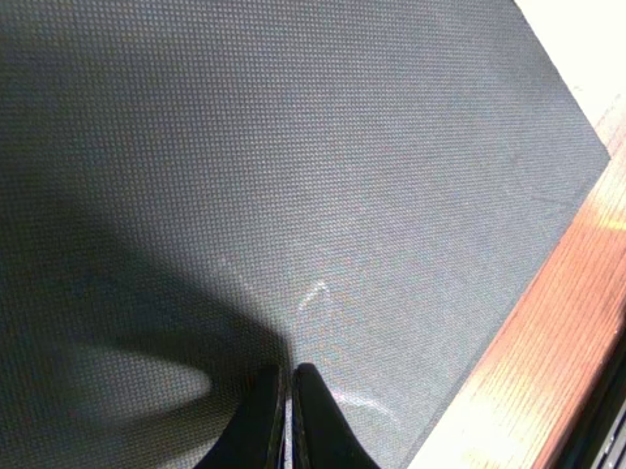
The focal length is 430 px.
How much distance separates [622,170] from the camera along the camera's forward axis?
1.032ft

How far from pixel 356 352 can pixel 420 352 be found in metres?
0.02

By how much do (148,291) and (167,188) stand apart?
2.0cm

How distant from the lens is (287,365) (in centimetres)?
9.6

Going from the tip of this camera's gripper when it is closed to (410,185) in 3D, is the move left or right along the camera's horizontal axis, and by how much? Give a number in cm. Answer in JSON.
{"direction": "right", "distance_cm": 3.1}

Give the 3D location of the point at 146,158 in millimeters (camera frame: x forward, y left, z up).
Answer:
(73, 30, 14)

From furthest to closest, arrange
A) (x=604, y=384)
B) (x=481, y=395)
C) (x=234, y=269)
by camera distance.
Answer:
(x=604, y=384) → (x=481, y=395) → (x=234, y=269)

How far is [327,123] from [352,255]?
3.1cm

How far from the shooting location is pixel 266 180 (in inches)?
3.46

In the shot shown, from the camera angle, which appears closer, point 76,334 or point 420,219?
point 76,334

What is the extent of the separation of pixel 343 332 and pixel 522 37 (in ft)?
0.30

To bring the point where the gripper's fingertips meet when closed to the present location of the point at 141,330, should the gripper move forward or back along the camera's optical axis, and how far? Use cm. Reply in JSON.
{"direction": "back", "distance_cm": 1.8}

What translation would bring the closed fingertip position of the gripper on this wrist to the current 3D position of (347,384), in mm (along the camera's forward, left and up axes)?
(12, -16, -4)

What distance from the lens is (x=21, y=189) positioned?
0.206 feet

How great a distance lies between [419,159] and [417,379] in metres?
0.06

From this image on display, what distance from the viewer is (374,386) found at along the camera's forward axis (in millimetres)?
113

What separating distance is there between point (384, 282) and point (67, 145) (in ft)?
0.25

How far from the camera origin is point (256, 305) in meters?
0.09

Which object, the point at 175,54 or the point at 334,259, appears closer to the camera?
the point at 175,54

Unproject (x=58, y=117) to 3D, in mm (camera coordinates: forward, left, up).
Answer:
(64, 40, 19)

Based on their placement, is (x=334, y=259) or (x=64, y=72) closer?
(x=64, y=72)

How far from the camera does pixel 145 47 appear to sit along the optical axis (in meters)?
0.07

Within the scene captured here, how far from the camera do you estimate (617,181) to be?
31.4cm

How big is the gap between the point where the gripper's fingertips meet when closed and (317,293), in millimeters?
22

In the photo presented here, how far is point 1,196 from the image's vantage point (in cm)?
6.2

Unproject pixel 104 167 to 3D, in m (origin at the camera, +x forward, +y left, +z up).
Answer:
(0.069, 0.035, 0.011)

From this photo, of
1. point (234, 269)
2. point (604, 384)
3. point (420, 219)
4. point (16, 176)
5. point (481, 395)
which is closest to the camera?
point (16, 176)
